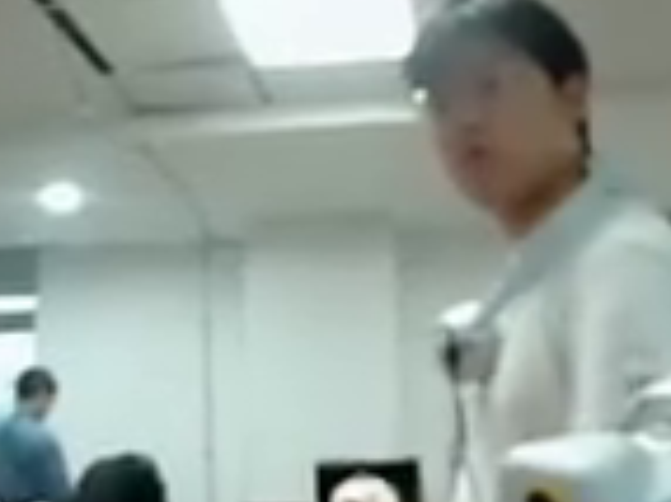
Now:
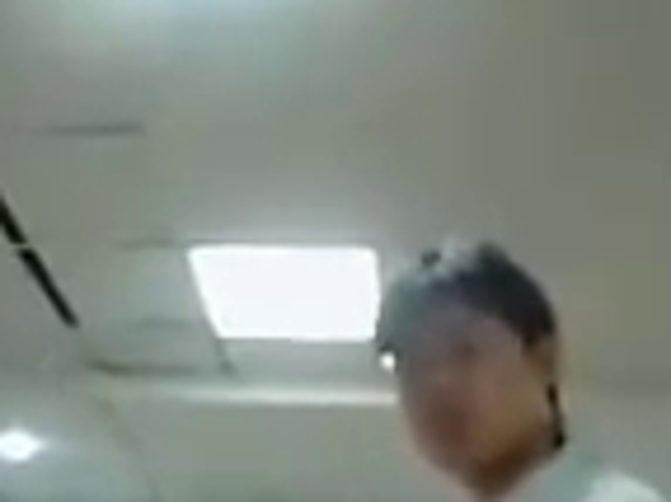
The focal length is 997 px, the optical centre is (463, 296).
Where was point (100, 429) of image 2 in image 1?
[145, 171]
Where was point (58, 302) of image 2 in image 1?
[92, 54]
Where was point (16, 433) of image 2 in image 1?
[61, 186]
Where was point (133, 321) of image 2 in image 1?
[168, 63]
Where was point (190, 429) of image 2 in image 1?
[233, 160]
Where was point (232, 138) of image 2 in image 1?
out of view
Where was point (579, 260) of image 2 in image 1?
out of view
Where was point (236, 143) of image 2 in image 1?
out of view
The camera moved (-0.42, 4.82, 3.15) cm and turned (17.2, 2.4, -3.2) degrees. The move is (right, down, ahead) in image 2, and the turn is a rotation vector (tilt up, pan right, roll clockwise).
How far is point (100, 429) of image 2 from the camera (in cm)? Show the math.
Same point in image 1: (145, 171)
Lens distortion: too large to triangulate
Estimated depth ≈ 419.0 cm
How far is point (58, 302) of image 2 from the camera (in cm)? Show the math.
Same point in image 1: (92, 54)
Lens distortion: too large to triangulate
Estimated depth ≈ 335.2 cm
